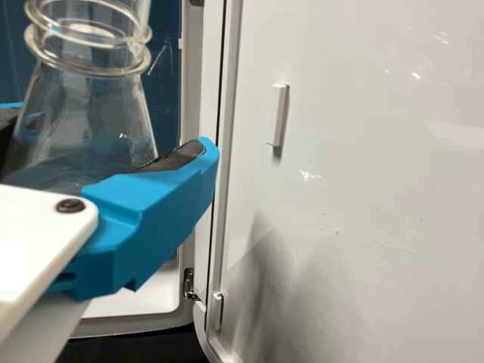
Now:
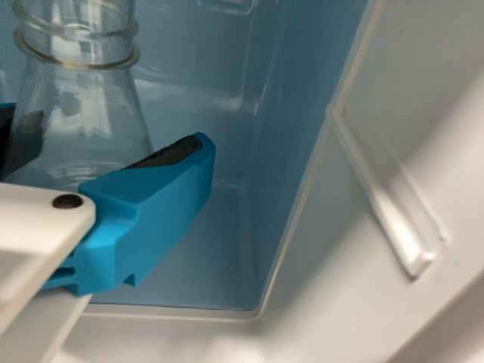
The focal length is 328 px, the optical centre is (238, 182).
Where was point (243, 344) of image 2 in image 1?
[168, 272]
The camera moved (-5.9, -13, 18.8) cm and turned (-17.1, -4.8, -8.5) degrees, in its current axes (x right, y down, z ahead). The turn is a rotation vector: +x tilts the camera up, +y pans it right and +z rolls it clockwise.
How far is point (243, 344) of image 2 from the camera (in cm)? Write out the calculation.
In image 1: (168, 272)
Lens distortion: small
With the camera's turn undone = (168, 272) rotated by (17.1, 4.8, 8.5) degrees = (193, 163)
Shift in y = 163 - 344 = -181 px
Pixels from centre = 163 - 182 = -19 px
Depth = (focal length × move down - pixels from centre × move ahead) / shift = (328 × (-13) - (-19) × 18.8) / (-181) = (-4264 - (-357.2)) / (-181) = -3906.8 / (-181) = 21.6 cm
